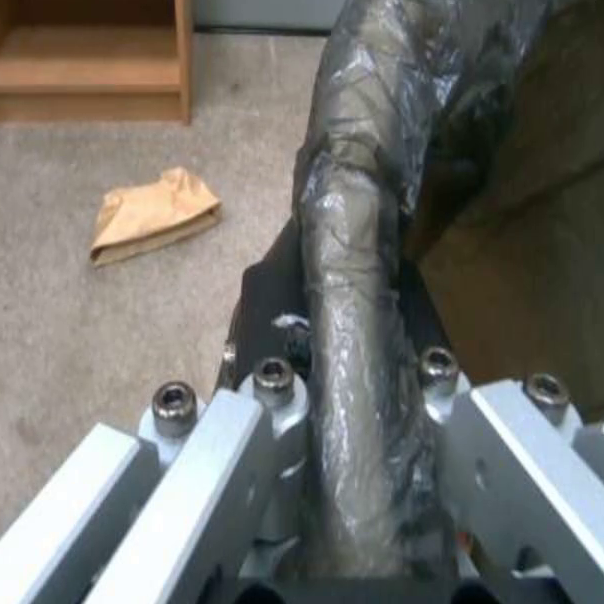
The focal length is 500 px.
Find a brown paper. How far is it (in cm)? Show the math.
Pixel: (147, 218)
Edge pixels: (95, 233), (211, 192)
Apparent size = sqrt((211 - 95)^2 + (233 - 192)^2) = 123 px
Real size ≈ 17.6 cm
Distance = focal length * real size / apparent size = 500 * 17.6 / 123 = 71.5 cm
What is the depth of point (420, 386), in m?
0.106
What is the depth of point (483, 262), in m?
0.223
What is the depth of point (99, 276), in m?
0.712
